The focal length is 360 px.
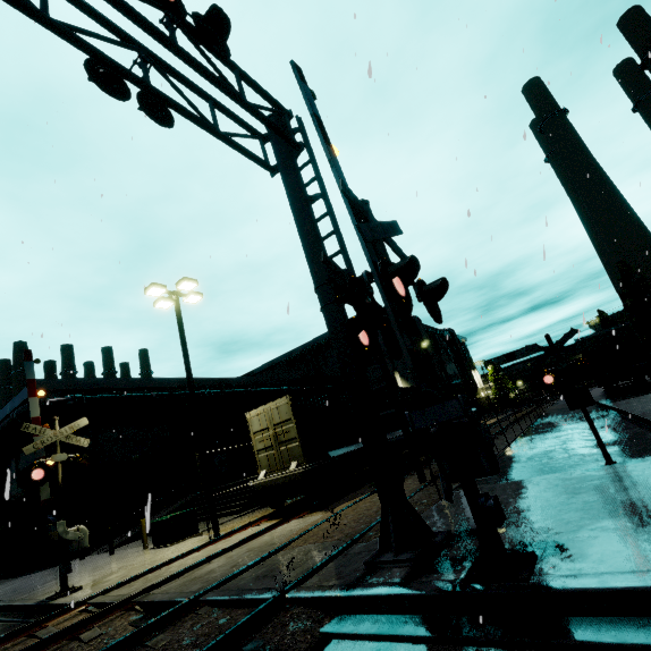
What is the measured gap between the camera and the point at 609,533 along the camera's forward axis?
427 centimetres

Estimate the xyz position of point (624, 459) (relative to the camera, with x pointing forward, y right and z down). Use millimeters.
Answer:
(8958, 7294, 3290)

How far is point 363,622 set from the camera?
4.22m

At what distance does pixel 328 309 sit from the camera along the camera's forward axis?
6647 millimetres

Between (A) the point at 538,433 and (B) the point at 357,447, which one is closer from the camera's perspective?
(B) the point at 357,447

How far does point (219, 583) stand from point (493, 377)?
73939 mm

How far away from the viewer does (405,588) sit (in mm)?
4284

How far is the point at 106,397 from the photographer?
2405cm

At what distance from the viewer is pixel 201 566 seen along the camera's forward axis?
28.6 feet

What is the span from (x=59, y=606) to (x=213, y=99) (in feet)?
41.9

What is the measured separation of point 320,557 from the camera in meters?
6.62

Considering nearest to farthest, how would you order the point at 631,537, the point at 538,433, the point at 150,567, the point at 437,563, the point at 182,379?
the point at 631,537, the point at 437,563, the point at 150,567, the point at 538,433, the point at 182,379

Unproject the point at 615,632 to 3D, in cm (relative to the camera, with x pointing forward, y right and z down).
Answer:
(294, 235, 249)

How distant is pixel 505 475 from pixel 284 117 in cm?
1055

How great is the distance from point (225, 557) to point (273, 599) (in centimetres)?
486

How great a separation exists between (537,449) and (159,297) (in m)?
15.9

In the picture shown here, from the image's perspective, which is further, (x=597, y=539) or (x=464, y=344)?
(x=464, y=344)

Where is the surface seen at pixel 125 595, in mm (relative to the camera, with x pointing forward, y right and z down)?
(7824, -4473, 6030)

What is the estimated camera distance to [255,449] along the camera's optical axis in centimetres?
1455

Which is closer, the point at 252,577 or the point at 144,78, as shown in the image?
the point at 144,78

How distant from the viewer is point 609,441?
11.8 m

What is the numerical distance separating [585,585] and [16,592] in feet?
62.6

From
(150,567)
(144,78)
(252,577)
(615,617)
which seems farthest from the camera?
(150,567)
